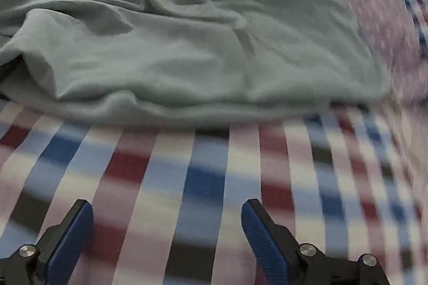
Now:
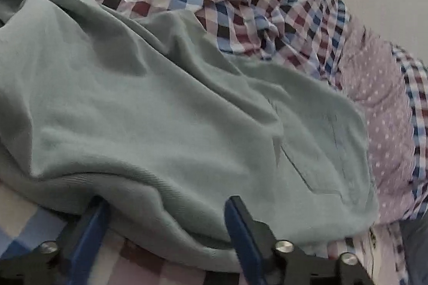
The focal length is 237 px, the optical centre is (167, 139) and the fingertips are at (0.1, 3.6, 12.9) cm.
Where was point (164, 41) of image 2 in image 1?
[138, 3]
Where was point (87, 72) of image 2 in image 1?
[86, 40]
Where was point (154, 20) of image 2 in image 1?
out of view
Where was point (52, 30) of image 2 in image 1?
[52, 25]
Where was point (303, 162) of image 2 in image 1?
[286, 48]
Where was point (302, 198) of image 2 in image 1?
[290, 73]
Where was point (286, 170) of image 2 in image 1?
[267, 55]
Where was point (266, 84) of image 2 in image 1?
[237, 4]
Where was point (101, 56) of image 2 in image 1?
[94, 29]
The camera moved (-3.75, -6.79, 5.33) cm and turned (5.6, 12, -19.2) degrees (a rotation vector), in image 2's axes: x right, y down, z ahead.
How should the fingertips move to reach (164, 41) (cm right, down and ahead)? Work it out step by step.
In image 1: (138, 3)
Lens distortion: too large to triangulate
Depth ~ 24.8 cm
Right of the camera ~ -0.4 cm
Down from the camera ~ -10.9 cm
Offset = (right, down, depth) - fingertips = (-0.4, -10.9, 24.8) - (0.1, 3.6, 12.9) = (-0.5, -14.5, 11.9) cm
If I closed now, would that point be between the fingertips? no
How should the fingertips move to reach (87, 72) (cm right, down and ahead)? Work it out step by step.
In image 1: (86, 40)
Lens distortion: too large to triangulate
Depth ~ 17.6 cm
Right of the camera ~ -6.4 cm
Down from the camera ~ -5.4 cm
Offset = (right, down, depth) - fingertips = (-6.4, -5.4, 17.6) - (0.1, 3.6, 12.9) = (-6.5, -9.0, 4.7) cm
If I closed now, would that point be between the fingertips? no
